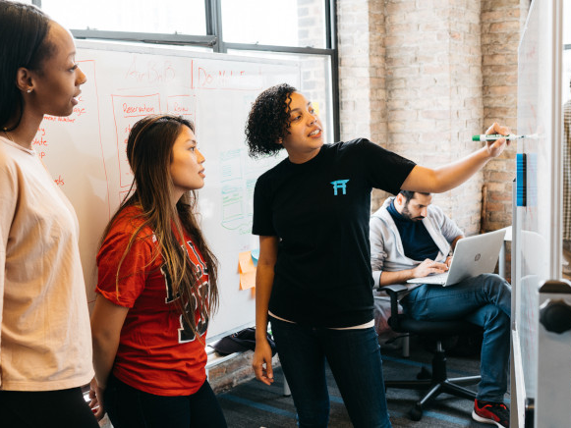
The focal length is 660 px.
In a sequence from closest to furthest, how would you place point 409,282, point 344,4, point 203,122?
point 203,122, point 409,282, point 344,4

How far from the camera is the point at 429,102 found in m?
4.10

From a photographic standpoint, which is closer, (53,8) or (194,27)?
(53,8)

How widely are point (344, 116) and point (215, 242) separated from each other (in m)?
1.84

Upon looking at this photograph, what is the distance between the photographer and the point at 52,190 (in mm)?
1274

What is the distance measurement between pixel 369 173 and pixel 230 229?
0.95 meters

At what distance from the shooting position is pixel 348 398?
185 cm

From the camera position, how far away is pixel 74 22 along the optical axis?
2.66 meters

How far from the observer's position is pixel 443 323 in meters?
3.02

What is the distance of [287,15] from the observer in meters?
3.92

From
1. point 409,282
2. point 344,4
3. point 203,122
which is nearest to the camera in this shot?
point 203,122

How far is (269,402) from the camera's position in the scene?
324 centimetres

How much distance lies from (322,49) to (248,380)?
6.65 ft

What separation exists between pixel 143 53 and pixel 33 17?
1022mm

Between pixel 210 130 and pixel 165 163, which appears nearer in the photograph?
pixel 165 163

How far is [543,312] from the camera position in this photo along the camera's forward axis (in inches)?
34.0

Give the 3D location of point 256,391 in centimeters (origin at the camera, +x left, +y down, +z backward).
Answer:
(15, 92, -340)

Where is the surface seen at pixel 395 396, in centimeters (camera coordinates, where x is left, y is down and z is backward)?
(-54, 90, -327)

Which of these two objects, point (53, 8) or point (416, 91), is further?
point (416, 91)

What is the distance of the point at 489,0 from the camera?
4.24m

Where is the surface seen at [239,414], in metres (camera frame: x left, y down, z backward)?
(0.22, 0.95, -3.10)

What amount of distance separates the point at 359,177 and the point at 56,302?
3.07ft

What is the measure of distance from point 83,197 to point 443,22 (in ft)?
9.13
